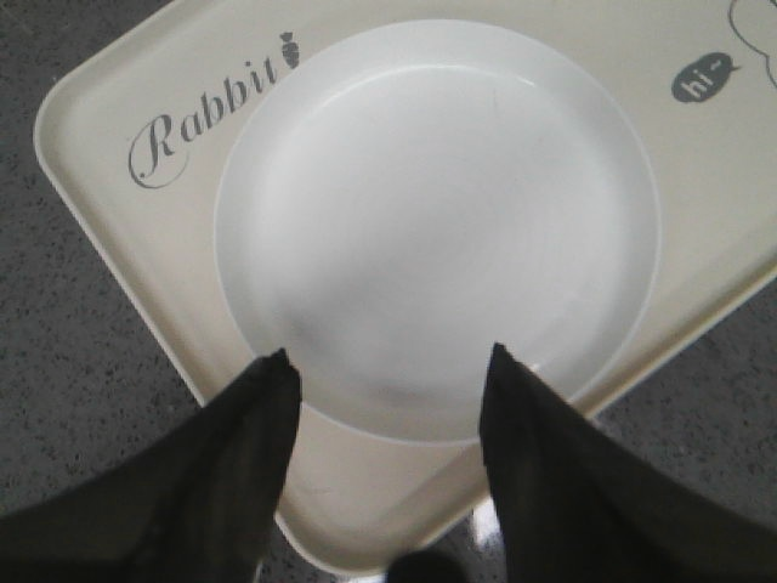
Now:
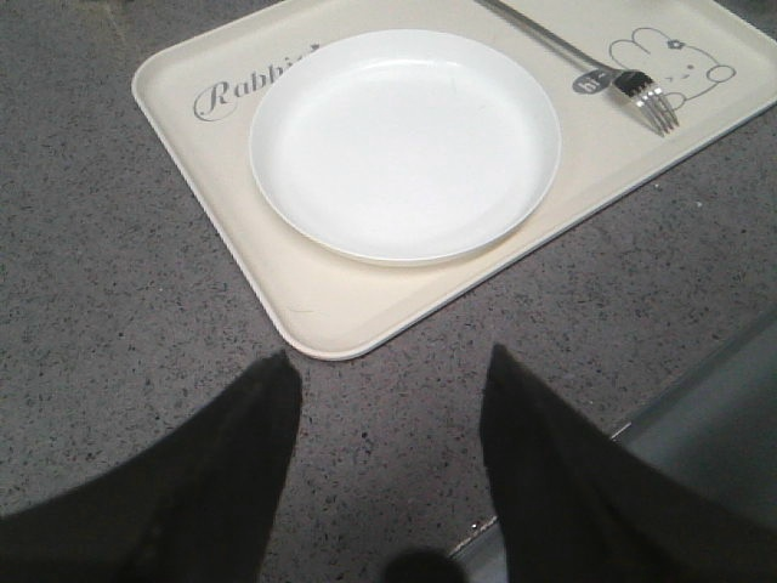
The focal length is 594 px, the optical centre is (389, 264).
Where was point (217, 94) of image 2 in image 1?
[158, 138]
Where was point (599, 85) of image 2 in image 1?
[712, 85]
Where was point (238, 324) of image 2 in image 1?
hidden
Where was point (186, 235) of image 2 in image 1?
[153, 378]
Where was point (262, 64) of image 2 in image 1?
[214, 79]
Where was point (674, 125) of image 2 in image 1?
out of view
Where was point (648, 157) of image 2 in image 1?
out of view
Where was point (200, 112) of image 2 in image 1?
[140, 173]
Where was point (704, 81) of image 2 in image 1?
out of view
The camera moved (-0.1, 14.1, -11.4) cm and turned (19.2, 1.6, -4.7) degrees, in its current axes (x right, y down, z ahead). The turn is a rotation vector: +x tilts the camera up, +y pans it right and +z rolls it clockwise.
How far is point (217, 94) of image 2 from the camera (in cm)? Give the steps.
Match in image 1: (158, 138)
Lens distortion: small
Without the rotation = (158, 138) rotated by (-19.2, -1.6, 4.7) degrees = (146, 320)
Parallax in y = 320 − 94 = 226 px
Pixels from centre = 320 − 264 = 56 px
Depth = (focal length × move down − pixels from centre × move ahead) ÷ parallax = (594 × 14.1 − 56 × (-11.4)) ÷ 226 = (8375.4 − (-638.4)) ÷ 226 = 9013.8 ÷ 226 = 39.9 cm
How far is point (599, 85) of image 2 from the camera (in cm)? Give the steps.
Match in image 1: (712, 85)
Lens distortion: small
Without the rotation = (712, 85) rotated by (-19.2, -1.6, 4.7) degrees = (685, 315)
Parallax in y = 315 − 85 = 230 px
Pixels from centre = 315 − 264 = 51 px
Depth = (focal length × move down − pixels from centre × move ahead) ÷ parallax = (594 × 14.1 − 51 × (-11.4)) ÷ 230 = (8375.4 − (-581.4)) ÷ 230 = 8956.8 ÷ 230 = 38.9 cm
